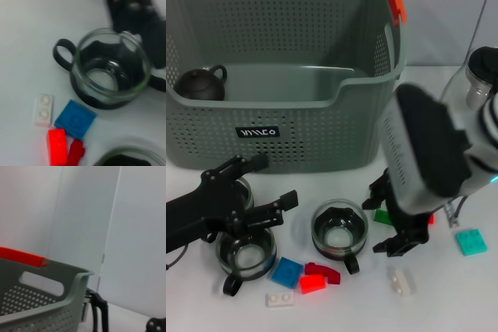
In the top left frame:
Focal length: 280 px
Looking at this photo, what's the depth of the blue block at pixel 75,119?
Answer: ~28.2 centimetres
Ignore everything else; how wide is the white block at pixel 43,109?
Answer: ~1.6 centimetres
